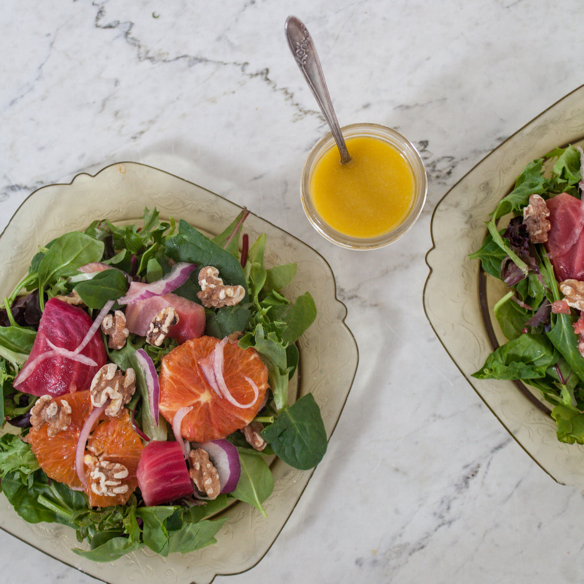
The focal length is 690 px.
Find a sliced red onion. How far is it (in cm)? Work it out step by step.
Pixel: (84, 442)
Edges: (77, 476), (107, 398)
Size in pixels = √((107 - 77)² + (476 - 398)²) = 84 px
Real size ≈ 4.6 cm
Distance = focal length × real size / size in pixels = 690 × 4.6 / 84 = 37.8 cm
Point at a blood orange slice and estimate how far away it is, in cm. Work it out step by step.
Pixel: (99, 445)
Edges: (29, 430), (137, 464)
Size in pixels = √((137 - 29)² + (464 - 430)²) = 113 px
Real size ≈ 6.3 cm
Distance = focal length × real size / size in pixels = 690 × 6.3 / 113 = 38.5 cm
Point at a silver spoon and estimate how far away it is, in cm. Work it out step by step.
Pixel: (314, 77)
Edges: (290, 16), (348, 161)
Size in pixels = √((348 - 290)² + (161 - 16)²) = 156 px
Real size ≈ 8.5 cm
Distance = focal length × real size / size in pixels = 690 × 8.5 / 156 = 37.6 cm
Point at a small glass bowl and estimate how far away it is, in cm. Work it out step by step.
Pixel: (408, 157)
Edges: (317, 231), (410, 142)
Size in pixels = √((410 - 317)² + (231 - 142)²) = 129 px
Real size ≈ 7.9 cm
Distance = focal length × real size / size in pixels = 690 × 7.9 / 129 = 42.3 cm
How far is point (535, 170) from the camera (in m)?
0.394
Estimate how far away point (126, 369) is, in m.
0.389
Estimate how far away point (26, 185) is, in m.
0.475
